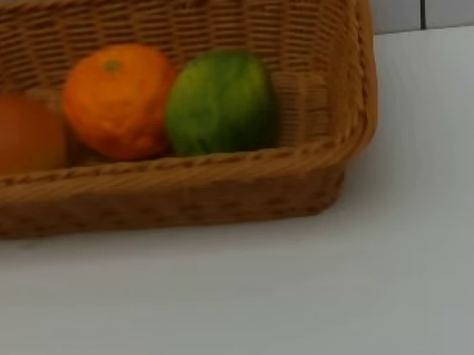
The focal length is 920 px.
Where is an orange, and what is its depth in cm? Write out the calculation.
Position in the image: (115, 94)
Endpoints: (63, 102), (165, 102)
Size in pixels = 165 - 63 = 102 px
True size ≈ 6.2 cm
Distance from the camera = focal length * true size / size in pixels = 920 * 6.2 / 102 = 55.9 cm
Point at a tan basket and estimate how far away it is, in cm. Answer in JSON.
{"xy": [305, 20], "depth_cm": 61.8}
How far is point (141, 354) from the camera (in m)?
0.489
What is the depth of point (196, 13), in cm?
61.7
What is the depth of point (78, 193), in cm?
48.9
